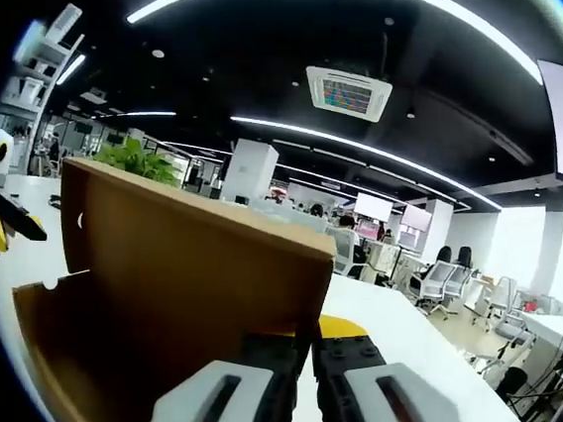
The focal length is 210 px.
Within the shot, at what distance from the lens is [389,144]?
3.31 metres

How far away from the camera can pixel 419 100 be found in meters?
1.91

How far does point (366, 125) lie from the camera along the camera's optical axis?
9.878ft

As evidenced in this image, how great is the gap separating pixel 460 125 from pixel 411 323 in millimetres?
2871

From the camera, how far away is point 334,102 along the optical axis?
7.868 feet

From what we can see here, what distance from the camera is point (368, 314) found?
0.56 metres

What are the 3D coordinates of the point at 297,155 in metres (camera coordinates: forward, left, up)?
(5.239, -0.407, 1.443)

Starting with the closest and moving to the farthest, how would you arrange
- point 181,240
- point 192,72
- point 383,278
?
1. point 181,240
2. point 192,72
3. point 383,278

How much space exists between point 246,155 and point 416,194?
15.922ft

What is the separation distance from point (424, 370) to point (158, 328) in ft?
1.62

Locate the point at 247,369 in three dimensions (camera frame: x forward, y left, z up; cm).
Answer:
(5.5, 1.3, -5.4)

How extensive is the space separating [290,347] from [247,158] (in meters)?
5.72

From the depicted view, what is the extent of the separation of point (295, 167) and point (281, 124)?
154.0 cm

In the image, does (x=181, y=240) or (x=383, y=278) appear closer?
(x=181, y=240)

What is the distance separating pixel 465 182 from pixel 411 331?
475.3 centimetres

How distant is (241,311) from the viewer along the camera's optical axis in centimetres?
10.9

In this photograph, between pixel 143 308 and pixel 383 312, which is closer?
pixel 143 308

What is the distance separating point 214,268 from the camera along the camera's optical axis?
110mm

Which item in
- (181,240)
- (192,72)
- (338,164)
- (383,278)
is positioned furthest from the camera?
(338,164)

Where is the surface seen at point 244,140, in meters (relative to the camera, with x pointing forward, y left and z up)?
(5.523, 1.053, 1.967)

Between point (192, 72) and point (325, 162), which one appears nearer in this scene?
point (192, 72)

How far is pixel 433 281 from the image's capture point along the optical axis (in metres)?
2.06

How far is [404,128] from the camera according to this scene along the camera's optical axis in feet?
8.62
